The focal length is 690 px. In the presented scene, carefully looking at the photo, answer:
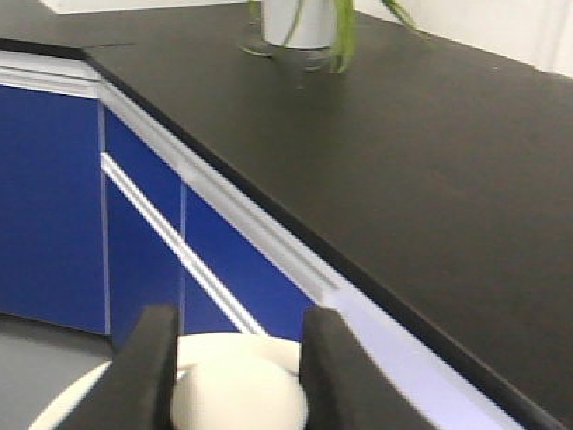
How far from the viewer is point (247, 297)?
93.2 cm

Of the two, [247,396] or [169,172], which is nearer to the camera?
[247,396]

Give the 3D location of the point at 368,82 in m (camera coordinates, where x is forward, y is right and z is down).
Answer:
(1.172, 0.138, -0.223)

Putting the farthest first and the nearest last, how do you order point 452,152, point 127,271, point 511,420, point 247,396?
point 127,271 > point 452,152 > point 511,420 > point 247,396

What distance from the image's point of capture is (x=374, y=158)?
0.888 m

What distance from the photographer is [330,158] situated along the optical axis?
0.877 m

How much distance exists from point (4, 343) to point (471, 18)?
124.7 cm

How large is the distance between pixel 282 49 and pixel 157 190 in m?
0.386

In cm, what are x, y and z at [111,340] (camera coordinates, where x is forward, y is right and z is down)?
(158.0, -39.8, 28.7)

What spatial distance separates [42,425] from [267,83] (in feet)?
3.378

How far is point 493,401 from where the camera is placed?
0.556m

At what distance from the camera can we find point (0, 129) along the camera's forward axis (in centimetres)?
138.0

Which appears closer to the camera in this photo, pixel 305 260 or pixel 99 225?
pixel 305 260

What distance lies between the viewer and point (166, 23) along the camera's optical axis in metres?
1.450

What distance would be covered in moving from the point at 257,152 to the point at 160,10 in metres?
0.820

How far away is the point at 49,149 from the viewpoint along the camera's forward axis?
138.0 centimetres

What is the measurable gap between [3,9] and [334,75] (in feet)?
2.617

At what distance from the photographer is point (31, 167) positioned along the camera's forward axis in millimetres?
1408

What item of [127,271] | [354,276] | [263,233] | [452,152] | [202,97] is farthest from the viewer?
[127,271]

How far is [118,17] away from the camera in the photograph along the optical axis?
147.8 centimetres

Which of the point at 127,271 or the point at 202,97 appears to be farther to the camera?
the point at 127,271

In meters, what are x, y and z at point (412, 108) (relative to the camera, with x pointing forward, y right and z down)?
(1.070, 0.191, -0.162)

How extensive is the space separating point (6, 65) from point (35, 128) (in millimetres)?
134
